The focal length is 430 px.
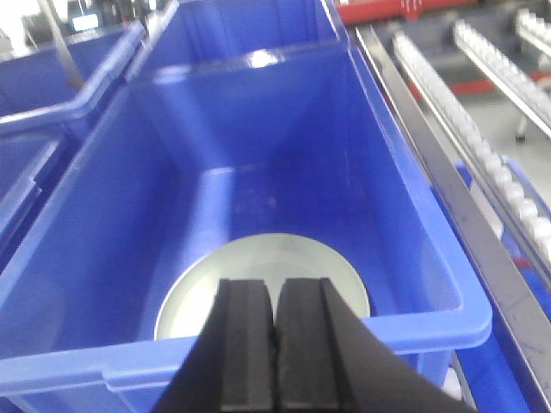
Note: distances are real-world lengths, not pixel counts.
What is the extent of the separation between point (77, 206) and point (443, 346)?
14.35 inches

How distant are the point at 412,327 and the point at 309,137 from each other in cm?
46.3

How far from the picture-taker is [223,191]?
2.188 feet

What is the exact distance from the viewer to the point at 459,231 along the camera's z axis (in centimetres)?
47.2

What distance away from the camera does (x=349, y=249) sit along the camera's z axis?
0.520 meters

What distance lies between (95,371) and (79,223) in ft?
0.705

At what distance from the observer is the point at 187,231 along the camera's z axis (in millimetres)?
602

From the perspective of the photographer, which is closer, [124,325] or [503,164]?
[124,325]

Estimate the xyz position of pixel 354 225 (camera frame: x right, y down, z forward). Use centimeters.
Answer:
(10.2, 4.3, 55.2)

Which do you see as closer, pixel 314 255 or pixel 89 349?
pixel 89 349

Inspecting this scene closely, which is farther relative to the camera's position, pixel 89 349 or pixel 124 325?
pixel 124 325

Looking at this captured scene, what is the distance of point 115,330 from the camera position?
457mm

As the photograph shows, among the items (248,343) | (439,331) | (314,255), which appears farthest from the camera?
(314,255)

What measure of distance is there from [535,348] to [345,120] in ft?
1.328

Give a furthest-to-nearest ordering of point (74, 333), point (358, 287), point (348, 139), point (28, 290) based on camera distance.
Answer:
point (348, 139), point (358, 287), point (74, 333), point (28, 290)

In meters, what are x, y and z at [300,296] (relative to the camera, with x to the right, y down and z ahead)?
(0.006, 0.025, 0.102)

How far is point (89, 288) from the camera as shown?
0.430m

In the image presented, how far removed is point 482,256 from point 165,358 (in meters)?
0.334

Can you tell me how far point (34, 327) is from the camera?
0.352 metres

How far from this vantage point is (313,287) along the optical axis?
106 mm

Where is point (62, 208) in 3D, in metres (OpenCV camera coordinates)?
(-0.206, 0.016, 0.416)

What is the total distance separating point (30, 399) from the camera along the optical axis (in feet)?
0.916

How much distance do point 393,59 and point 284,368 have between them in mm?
906
